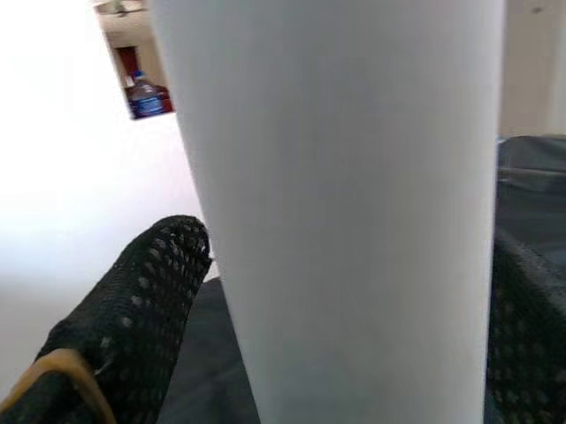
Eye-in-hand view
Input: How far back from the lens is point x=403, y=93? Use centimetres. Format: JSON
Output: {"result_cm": 3.7}
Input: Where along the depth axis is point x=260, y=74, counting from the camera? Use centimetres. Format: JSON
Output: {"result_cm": 3.9}
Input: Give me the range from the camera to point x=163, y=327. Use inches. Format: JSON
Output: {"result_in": 2.5}
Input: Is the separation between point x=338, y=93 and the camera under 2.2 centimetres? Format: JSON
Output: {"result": false}
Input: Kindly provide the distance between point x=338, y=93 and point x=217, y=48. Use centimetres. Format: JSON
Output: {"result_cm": 1.4}
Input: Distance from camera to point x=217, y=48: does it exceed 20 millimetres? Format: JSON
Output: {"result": true}
